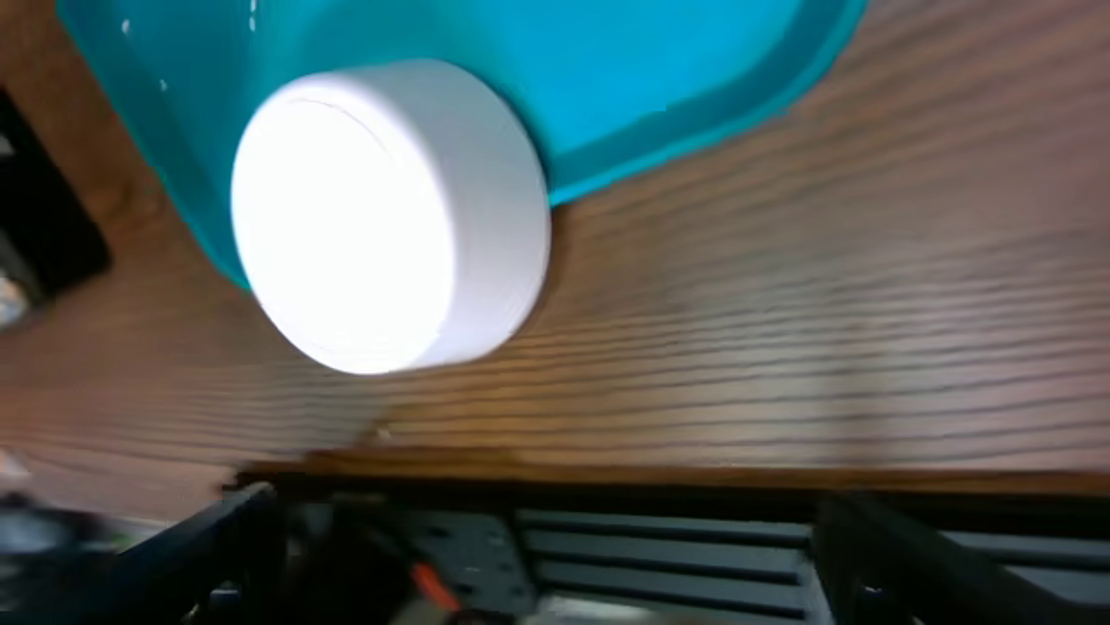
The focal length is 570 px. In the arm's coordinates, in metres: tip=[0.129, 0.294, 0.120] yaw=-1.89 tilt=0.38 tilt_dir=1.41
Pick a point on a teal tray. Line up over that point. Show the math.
Teal tray: pixel (633, 78)
Spot straight below the gripper: (687, 247)
Error right in the picture ≈ -0.023 m
Error up in the picture ≈ 0.056 m
Picture right, in the arm's axes = (cos(yaw), sin(yaw)) = (cos(-1.89), sin(-1.89)) = (-0.314, -0.949)
Picture up, in the arm's axes = (-sin(yaw), cos(yaw)) = (0.949, -0.314)
Move = error right × picture right + error up × picture up = -0.023 × (-0.314, -0.949) + 0.056 × (0.949, -0.314) = (0.060, 0.004) m
Target = tip + move = (0.129, 0.294) + (0.060, 0.004) = (0.189, 0.298) m
Distance to move = √(0.060² + 0.004²) = 0.060 m
Lined up before moving (within 0.02 m)? 0.060 ≥ 0.02, so no
